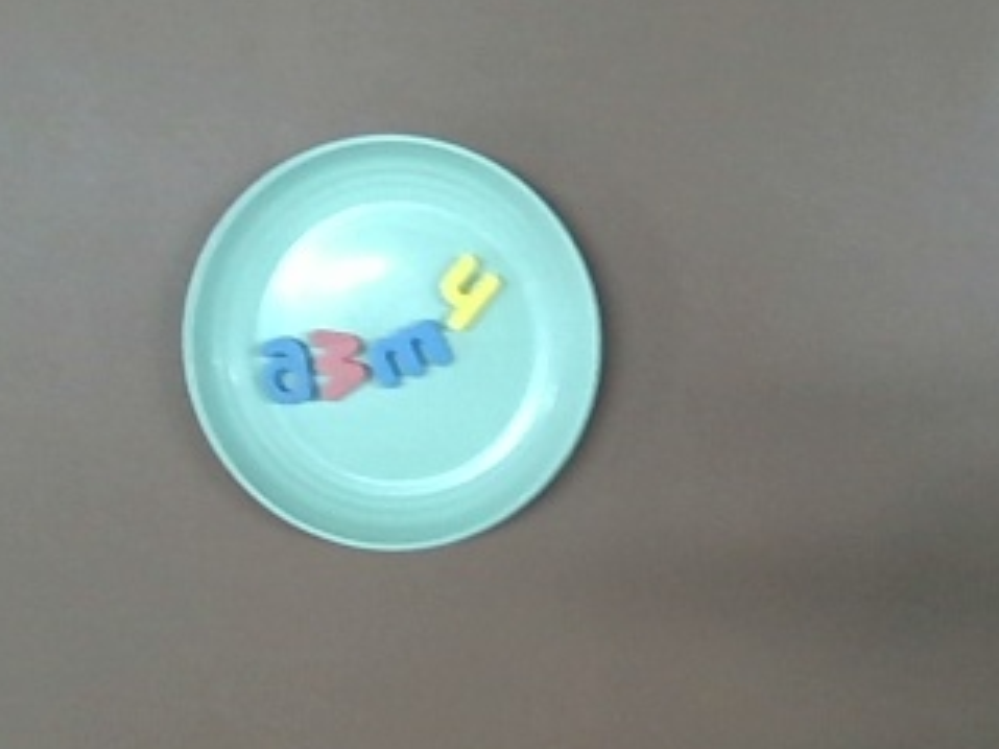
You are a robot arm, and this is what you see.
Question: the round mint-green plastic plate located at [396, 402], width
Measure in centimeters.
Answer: roughly 20.0cm

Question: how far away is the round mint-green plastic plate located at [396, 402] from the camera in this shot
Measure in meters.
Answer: Roughly 0.607m from the viewpoint.

